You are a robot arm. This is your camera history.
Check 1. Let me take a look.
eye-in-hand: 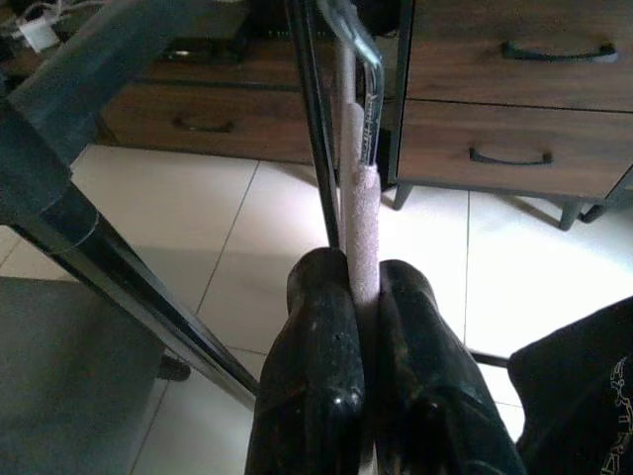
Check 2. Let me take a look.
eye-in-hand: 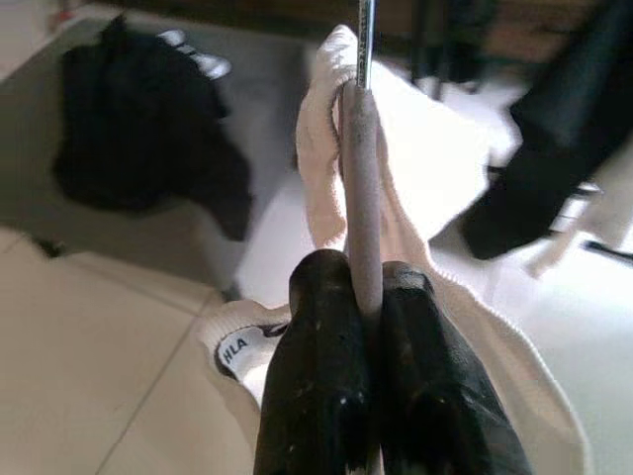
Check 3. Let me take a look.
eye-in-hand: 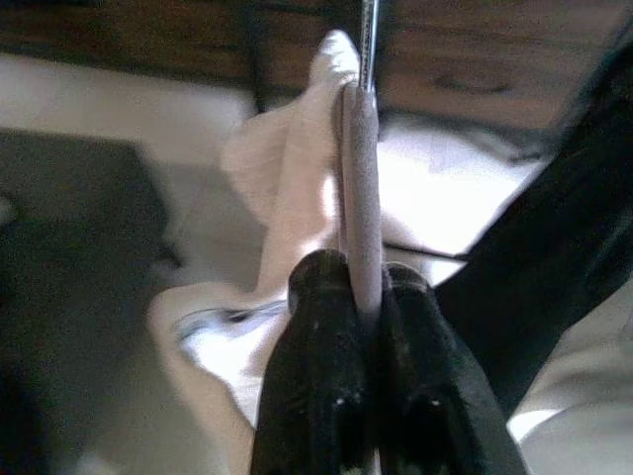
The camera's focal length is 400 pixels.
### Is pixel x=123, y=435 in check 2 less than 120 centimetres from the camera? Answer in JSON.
{"answer": true}

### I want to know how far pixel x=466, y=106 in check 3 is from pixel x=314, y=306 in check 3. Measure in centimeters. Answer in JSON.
{"answer_cm": 91}

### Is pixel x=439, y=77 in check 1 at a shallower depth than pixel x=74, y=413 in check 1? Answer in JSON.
{"answer": false}

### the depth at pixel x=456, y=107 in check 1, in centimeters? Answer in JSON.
{"answer_cm": 63}

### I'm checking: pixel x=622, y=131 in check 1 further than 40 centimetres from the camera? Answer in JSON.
{"answer": true}

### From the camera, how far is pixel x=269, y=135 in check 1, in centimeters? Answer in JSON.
{"answer_cm": 82}

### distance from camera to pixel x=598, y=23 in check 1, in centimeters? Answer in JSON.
{"answer_cm": 48}

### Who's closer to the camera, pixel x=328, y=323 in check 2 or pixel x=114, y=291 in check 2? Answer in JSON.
{"answer": "pixel x=328, y=323 in check 2"}

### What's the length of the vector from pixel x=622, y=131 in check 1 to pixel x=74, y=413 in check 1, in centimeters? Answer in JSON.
{"answer_cm": 84}

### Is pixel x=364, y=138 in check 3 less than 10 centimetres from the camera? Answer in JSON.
{"answer": true}

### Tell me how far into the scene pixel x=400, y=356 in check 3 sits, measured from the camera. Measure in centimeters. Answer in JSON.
{"answer_cm": 6}

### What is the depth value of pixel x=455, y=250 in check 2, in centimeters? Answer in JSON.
{"answer_cm": 89}

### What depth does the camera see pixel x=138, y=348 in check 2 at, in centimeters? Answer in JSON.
{"answer_cm": 84}

